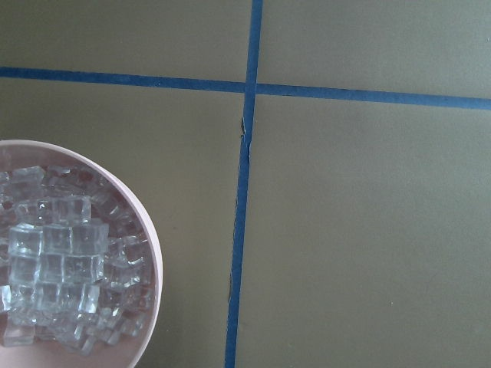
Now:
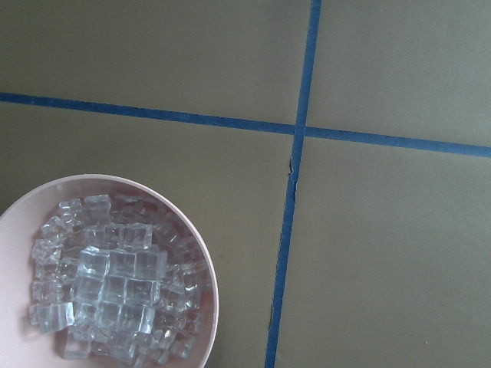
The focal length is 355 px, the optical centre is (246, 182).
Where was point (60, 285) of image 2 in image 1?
out of view
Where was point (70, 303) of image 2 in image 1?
[7, 286]
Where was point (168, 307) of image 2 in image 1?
[112, 283]
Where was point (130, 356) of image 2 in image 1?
[76, 338]
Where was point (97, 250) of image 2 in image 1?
[32, 227]
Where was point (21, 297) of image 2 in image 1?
out of view
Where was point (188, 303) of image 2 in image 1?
[135, 278]
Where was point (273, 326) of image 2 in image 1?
[233, 298]
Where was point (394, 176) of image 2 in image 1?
[352, 132]
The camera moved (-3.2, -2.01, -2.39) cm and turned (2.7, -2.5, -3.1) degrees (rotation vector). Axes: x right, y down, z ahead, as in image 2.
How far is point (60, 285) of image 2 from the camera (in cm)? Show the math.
In image 1: out of view, so can't triangulate
Depth ≈ 33.2 cm
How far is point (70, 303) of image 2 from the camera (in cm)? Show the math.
In image 1: (7, 286)
Lens distortion: small
Without the rotation = (7, 286) rotated by (-2.7, 2.5, 3.1) degrees = (20, 289)
Shift in x = 20 - 70 = -50 px
Pixels from centre = 20 - 246 = -226 px
Depth = (focal length * move right - pixels from centre * move ahead) / shift = (355 * (-3.2) - (-226) * (-2.39)) / (-50) = (-1136 - 540.14) / (-50) = -1676.14 / (-50) = 33.5 cm
